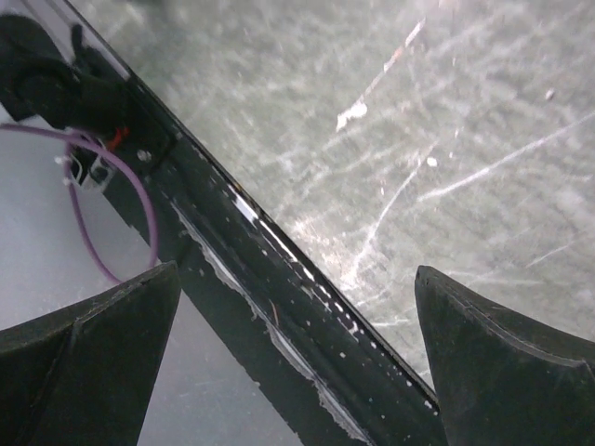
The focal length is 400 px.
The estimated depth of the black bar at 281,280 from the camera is 38.2 centimeters.
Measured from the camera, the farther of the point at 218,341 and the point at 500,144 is the point at 218,341.
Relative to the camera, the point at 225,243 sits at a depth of 41.3 centimeters.
